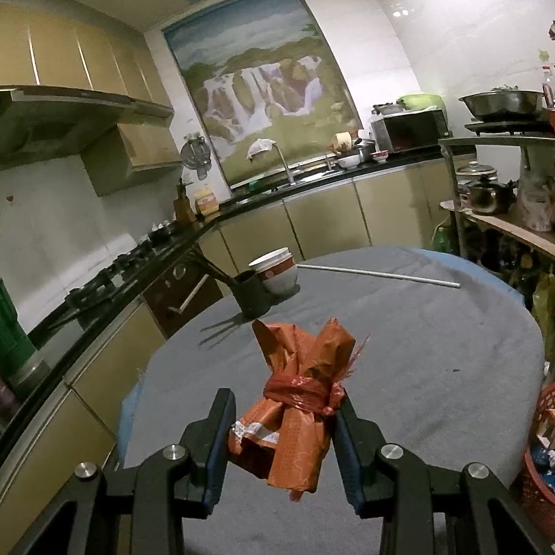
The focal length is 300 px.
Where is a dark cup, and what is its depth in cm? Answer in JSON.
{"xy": [250, 295], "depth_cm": 72.6}
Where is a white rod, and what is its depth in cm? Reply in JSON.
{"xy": [347, 270], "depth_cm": 78.3}
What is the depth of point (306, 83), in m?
1.686
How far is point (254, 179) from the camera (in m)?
2.094
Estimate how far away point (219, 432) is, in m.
0.095
